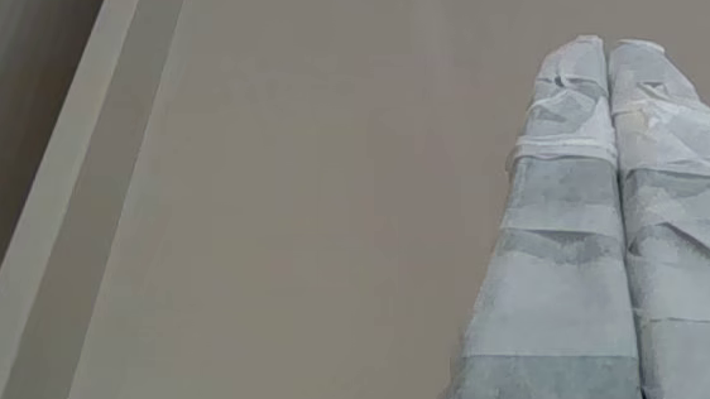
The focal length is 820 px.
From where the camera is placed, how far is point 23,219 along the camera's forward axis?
32.0 centimetres

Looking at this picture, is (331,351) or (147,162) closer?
(331,351)

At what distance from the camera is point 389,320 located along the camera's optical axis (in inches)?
11.06

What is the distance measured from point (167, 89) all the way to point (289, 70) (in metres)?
0.053

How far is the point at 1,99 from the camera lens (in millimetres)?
371

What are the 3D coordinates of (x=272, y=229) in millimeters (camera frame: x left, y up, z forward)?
(28, -10, 315)

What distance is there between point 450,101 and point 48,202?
14.8cm

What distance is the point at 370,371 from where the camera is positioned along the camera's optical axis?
274 mm

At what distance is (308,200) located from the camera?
31.7 cm

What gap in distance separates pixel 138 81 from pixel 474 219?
0.518 feet

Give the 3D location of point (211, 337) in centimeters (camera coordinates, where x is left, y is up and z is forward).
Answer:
(4.6, -4.6, 29.9)

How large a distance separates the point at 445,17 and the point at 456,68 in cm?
3.1

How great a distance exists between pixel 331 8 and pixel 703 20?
0.532ft

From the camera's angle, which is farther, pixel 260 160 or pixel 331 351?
pixel 260 160

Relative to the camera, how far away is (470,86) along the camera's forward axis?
12.71 inches

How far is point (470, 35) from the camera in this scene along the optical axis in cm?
33.7

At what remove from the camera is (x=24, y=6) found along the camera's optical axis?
1.262 ft

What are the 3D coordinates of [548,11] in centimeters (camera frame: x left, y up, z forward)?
(-8.1, 7.9, 33.2)

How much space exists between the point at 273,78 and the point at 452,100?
0.080m

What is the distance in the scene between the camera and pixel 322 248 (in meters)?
0.304
